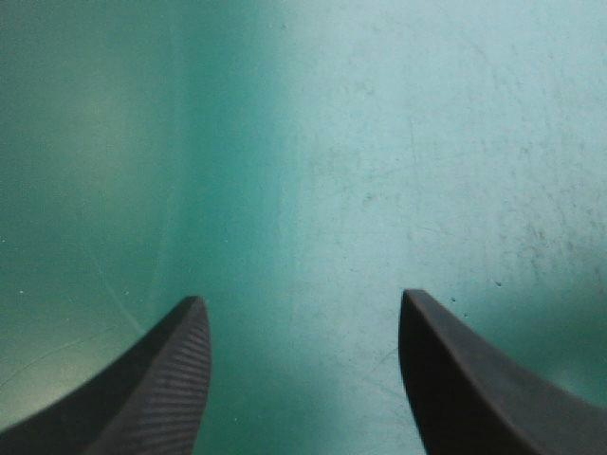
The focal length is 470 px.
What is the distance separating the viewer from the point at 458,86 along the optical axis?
332 millimetres

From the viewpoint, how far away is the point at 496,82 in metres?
0.335

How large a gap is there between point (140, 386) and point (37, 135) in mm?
285

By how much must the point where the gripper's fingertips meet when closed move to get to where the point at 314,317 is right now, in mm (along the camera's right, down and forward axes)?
(7, 35, 154)

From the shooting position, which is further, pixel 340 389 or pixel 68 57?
pixel 68 57

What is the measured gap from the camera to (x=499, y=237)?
0.294m

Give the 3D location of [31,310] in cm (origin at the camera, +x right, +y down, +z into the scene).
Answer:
(-15.3, 6.1, 27.1)

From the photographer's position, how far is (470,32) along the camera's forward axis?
1.146ft

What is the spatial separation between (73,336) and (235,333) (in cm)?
9.1

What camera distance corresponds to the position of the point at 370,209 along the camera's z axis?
0.299m

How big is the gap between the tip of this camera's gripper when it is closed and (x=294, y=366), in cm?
15.6

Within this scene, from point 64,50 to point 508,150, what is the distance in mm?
315

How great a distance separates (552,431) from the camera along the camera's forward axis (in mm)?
61

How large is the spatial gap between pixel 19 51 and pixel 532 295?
376 mm

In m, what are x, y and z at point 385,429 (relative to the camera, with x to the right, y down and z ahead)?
(0.046, 0.122, 0.254)

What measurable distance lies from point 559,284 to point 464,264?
5.7 centimetres

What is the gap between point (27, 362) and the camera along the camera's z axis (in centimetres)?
26.1

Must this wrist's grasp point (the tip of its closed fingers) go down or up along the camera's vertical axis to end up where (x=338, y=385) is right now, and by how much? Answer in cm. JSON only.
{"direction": "down", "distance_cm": 6.9}

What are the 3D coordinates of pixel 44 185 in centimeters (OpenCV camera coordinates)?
(-16.1, -1.2, 29.8)

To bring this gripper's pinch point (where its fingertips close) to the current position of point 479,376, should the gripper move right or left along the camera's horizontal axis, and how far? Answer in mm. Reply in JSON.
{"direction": "right", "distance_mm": 28}

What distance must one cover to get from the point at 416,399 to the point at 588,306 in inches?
8.97

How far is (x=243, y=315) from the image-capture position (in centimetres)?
27.3

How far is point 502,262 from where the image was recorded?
0.289 metres

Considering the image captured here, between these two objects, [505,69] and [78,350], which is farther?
[505,69]
